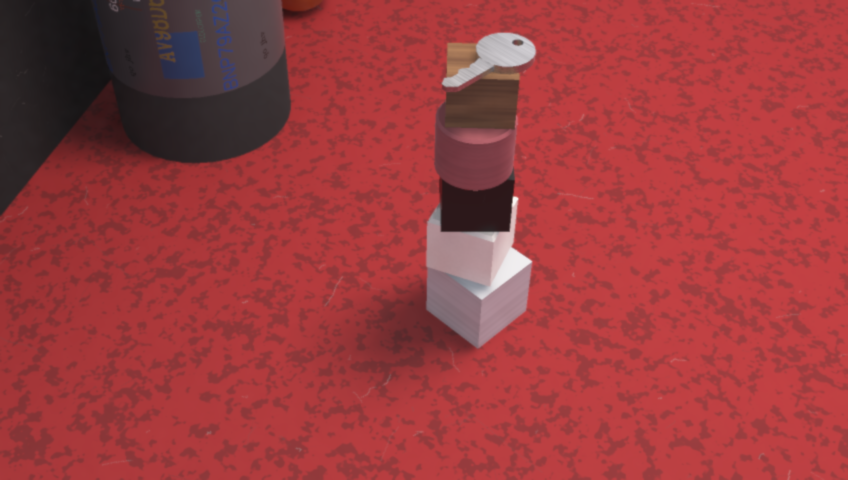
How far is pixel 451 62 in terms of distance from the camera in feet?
1.127

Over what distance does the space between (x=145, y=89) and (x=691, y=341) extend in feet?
0.895

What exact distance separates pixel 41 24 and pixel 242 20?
10.0 cm

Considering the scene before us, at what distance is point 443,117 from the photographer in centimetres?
35.6

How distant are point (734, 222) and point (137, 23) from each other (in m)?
0.288

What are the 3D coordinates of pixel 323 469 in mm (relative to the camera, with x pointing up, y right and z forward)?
(-86, -38, 378)

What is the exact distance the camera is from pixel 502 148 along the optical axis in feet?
1.157

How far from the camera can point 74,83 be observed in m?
0.515

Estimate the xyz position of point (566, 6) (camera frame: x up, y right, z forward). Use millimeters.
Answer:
(141, 86, 610)

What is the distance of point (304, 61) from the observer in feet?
1.856

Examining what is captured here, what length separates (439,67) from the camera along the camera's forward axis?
56.3 centimetres

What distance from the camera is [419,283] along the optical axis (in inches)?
17.56

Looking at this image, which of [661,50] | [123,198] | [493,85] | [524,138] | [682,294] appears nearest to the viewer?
[493,85]

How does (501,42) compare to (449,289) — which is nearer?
(501,42)

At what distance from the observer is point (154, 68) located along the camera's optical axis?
0.464m

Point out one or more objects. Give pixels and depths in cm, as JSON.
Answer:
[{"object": "cylinder", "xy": [473, 154], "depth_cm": 35.1}, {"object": "key", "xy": [494, 60], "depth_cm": 33.9}]

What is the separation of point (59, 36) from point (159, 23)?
78 mm

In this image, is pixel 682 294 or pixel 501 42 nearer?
pixel 501 42
